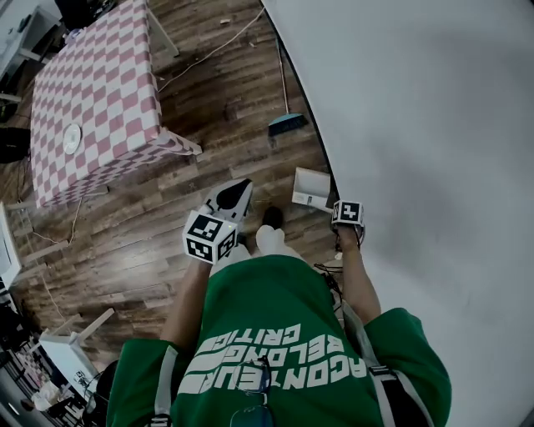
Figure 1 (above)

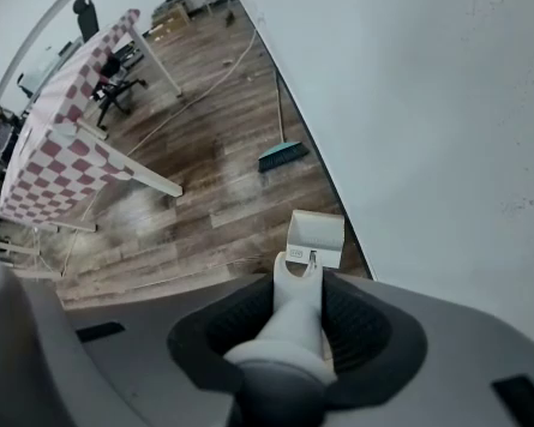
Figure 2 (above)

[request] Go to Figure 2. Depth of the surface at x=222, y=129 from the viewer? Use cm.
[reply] 107.1 centimetres.
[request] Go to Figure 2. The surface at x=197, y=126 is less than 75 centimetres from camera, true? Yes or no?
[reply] No.
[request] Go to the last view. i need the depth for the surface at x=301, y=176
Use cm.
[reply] 89.5 centimetres.
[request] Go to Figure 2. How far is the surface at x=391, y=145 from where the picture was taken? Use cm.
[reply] 27.5 centimetres.
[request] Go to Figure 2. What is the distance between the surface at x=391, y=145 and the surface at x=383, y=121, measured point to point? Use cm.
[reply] 5.0 centimetres.
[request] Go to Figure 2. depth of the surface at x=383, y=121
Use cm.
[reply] 26.6 centimetres.
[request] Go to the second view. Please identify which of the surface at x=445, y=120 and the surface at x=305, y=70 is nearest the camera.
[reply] The surface at x=445, y=120.
